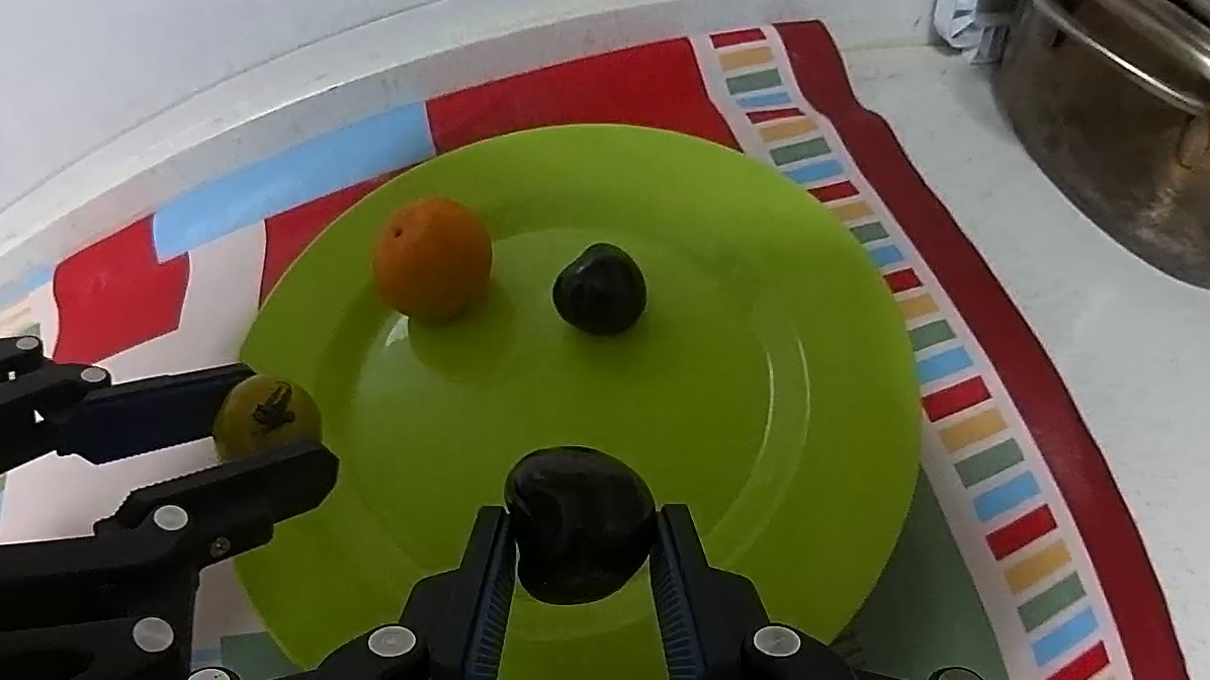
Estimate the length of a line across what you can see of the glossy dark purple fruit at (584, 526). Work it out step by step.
Physical size ≈ 2.8 cm
Edge pixels: (572, 446), (595, 600)
Size in the image = sqrt((595 - 572)^2 + (600 - 446)^2) = 156 px
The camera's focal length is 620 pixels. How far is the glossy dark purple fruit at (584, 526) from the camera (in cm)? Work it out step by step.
Distance = focal length * physical size / size in the image = 620 * 2.8 / 156 = 11.1 cm
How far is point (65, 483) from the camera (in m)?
0.204
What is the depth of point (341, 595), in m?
0.155
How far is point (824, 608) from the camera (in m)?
0.133
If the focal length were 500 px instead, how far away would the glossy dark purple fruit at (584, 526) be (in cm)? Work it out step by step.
Distance = focal length * physical size / size in the image = 500 * 2.8 / 156 = 9.0 cm
